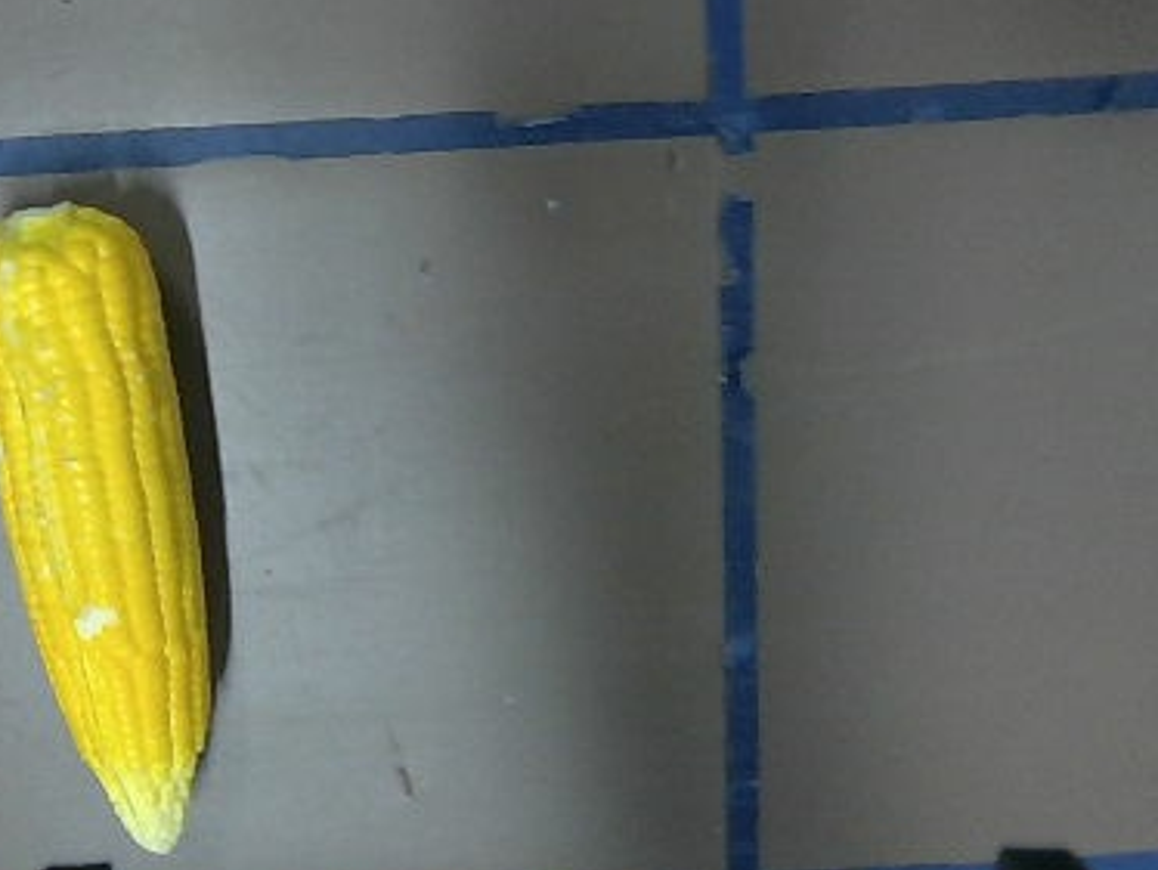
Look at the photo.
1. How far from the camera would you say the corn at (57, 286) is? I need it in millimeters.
About 330 millimeters from the camera.
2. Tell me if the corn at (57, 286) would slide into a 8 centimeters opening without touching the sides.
Yes.
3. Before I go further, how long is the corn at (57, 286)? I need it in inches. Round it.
7 inches, roughly.
